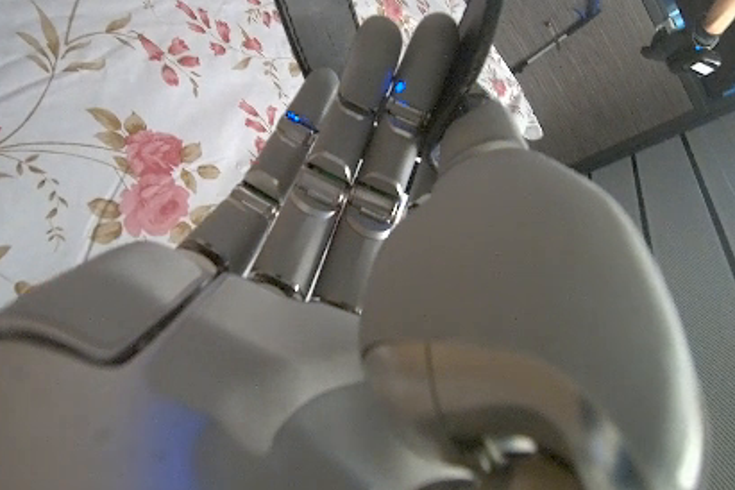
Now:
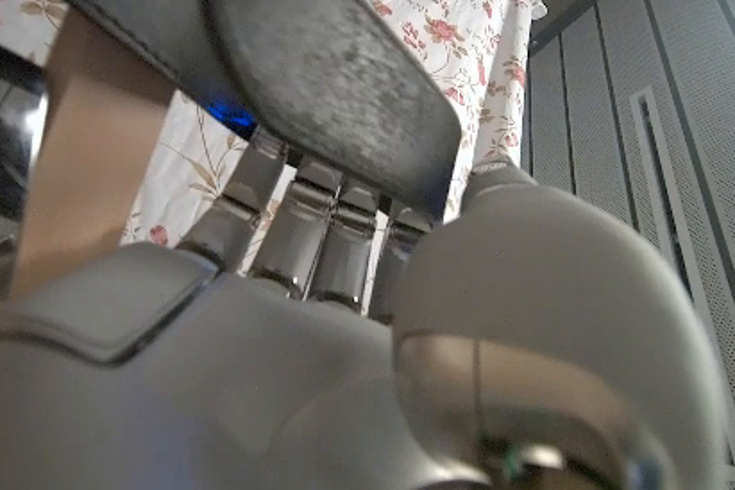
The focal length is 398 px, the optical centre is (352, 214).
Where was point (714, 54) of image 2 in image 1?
[695, 244]
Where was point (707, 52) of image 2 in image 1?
[688, 240]
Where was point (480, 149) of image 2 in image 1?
hidden
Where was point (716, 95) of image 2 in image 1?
[693, 282]
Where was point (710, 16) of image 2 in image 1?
[695, 210]
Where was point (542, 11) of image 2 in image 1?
[537, 133]
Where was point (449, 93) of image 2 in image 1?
hidden
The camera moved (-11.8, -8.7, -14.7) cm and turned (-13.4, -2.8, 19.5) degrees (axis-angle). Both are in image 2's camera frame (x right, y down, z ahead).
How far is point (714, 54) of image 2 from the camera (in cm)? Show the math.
In image 1: (695, 244)
Lens distortion: small, but non-square pixels can throw off triangulation
Depth ≈ 129.4 cm
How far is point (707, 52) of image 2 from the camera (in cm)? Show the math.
In image 1: (688, 240)
Lens distortion: small, but non-square pixels can throw off triangulation
Depth ≈ 131.8 cm
